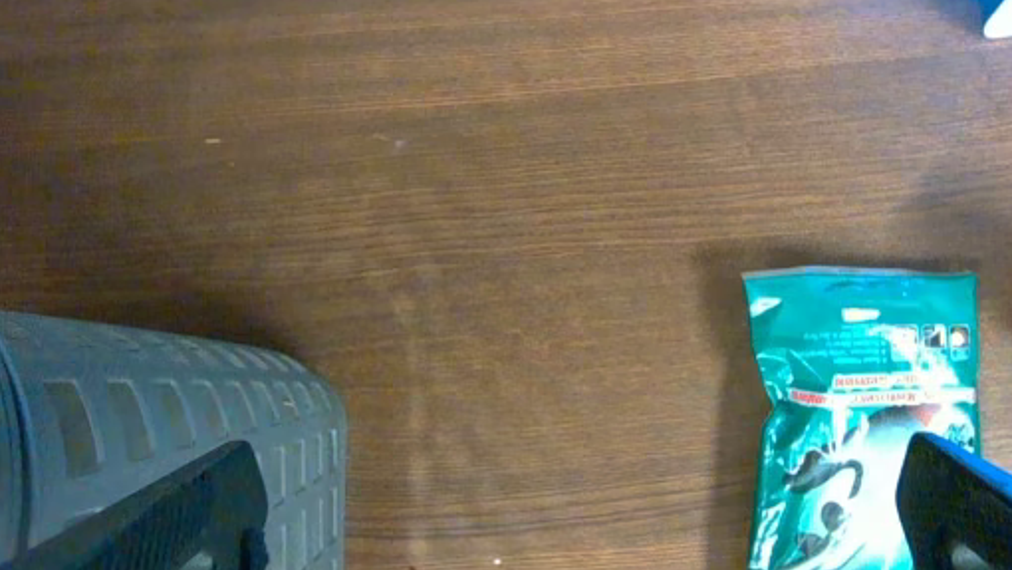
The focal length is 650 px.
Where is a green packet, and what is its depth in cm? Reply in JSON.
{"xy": [864, 332], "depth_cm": 35.0}
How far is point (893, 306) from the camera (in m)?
0.35
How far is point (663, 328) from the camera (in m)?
0.39
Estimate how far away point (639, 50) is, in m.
0.42
